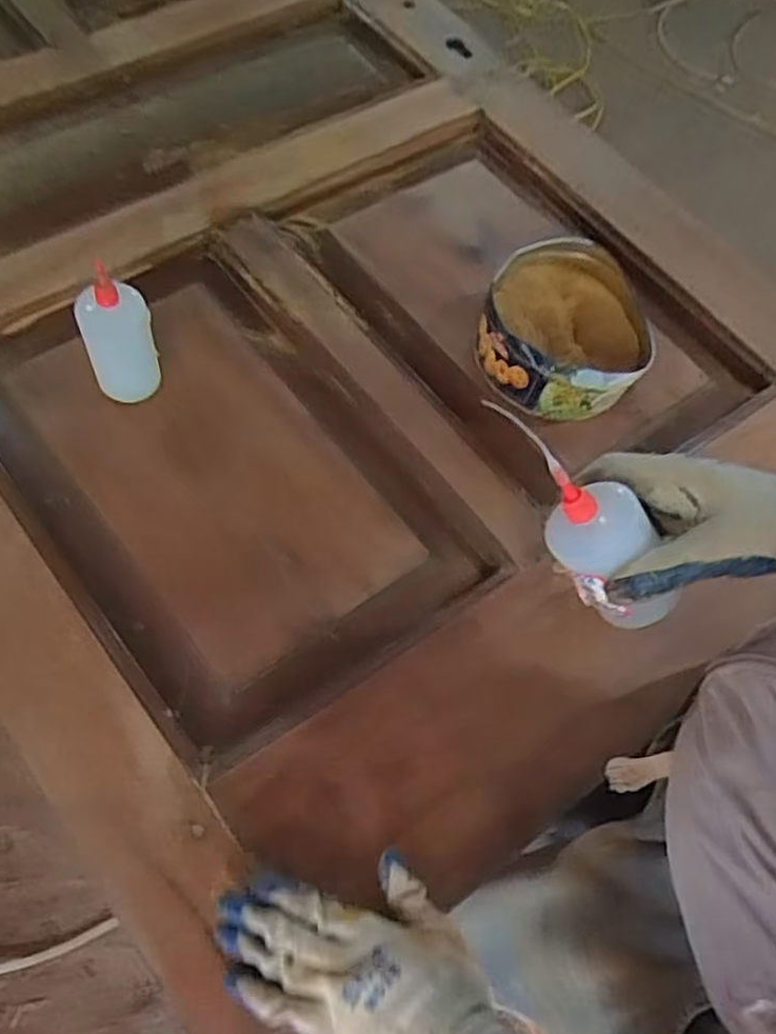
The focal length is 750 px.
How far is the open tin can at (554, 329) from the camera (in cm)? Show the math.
Endpoints: (565, 237), (565, 423)
True size ≈ 17.0 cm
Apparent size = 423 - 237 = 186 px
Distance = focal length × true size / apparent size = 750 × 17.0 / 186 = 68.5 cm
